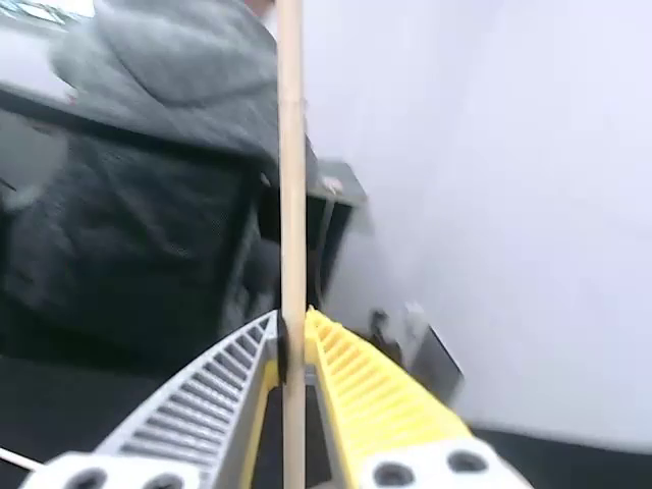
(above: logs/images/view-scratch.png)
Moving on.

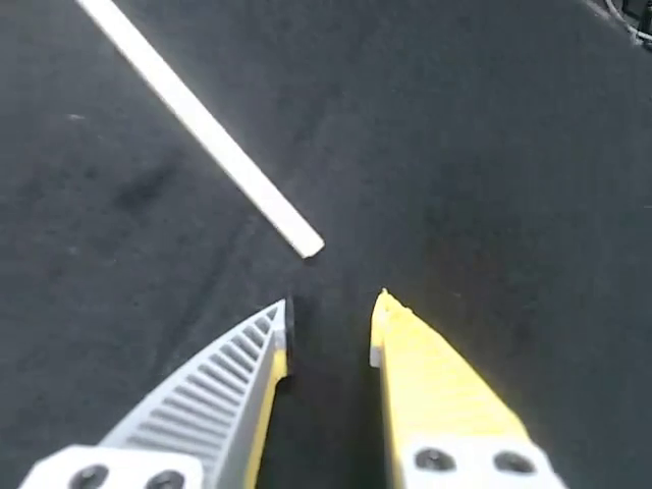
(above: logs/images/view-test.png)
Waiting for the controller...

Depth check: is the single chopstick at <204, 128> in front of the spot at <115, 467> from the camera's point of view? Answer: No
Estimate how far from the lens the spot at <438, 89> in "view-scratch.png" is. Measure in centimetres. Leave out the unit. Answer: 157.5
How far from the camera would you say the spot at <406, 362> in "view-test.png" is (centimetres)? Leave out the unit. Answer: 10.3
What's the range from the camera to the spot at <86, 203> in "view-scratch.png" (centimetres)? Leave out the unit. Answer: 70.0
